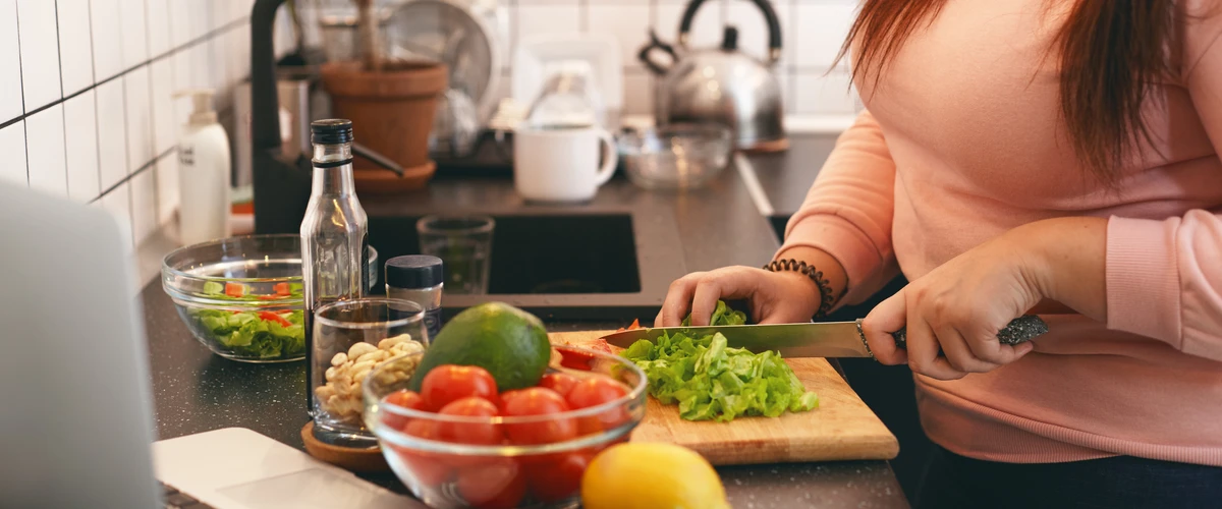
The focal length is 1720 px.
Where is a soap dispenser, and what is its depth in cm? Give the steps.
Pixel: (203, 173)
Endpoints: (202, 90), (204, 240)
Span in the image = √((204 − 202)² + (240 − 90)²) = 150 px
Actual span ≈ 16.2 cm
Distance from the camera = focal length × actual span / span in the image = 1720 × 16.2 / 150 = 185.8 cm
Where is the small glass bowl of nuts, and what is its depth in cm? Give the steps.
Pixel: (355, 359)
Endpoints: (318, 439), (389, 299)
Span in the image = √((389 − 318)² + (439 − 299)²) = 157 px
Actual span ≈ 11.2 cm
Distance from the camera = focal length × actual span / span in the image = 1720 × 11.2 / 157 = 122.7 cm
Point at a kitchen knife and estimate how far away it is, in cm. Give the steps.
Pixel: (812, 337)
Endpoints: (603, 337), (1046, 330)
Span in the image = √((1046 − 603)² + (337 − 330)²) = 443 px
Actual span ≈ 35.3 cm
Distance from the camera = focal length × actual span / span in the image = 1720 × 35.3 / 443 = 137.1 cm
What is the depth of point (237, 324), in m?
1.43
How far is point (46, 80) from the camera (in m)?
1.50
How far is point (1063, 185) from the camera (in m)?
1.30
